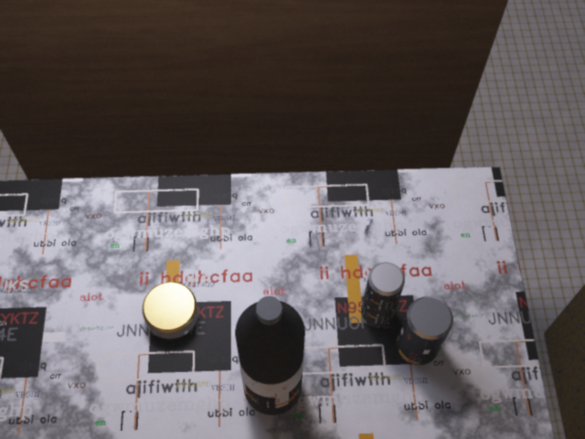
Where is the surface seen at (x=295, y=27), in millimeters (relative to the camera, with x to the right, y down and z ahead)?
(6, -339, 1355)

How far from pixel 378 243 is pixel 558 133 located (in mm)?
1445

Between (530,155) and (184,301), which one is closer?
(184,301)

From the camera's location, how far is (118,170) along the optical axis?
1.736 metres

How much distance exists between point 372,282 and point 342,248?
0.603 ft

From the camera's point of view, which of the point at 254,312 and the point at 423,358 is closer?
the point at 254,312

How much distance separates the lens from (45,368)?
1172mm

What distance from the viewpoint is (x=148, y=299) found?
1.191 metres

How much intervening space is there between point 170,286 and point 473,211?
20.81 inches

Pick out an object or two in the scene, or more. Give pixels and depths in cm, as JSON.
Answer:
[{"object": "can", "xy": [170, 310], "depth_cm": 118.2}]

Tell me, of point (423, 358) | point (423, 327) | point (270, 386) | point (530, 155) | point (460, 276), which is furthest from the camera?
point (530, 155)

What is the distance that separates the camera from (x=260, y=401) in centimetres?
108.8

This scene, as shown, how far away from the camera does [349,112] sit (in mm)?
1580

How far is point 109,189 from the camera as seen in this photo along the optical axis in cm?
132.7

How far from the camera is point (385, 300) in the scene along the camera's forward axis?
43.71 inches

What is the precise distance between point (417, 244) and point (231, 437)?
1.434ft

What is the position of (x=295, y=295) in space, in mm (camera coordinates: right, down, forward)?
(5, 123, 1234)

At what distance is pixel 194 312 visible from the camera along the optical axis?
46.58 inches
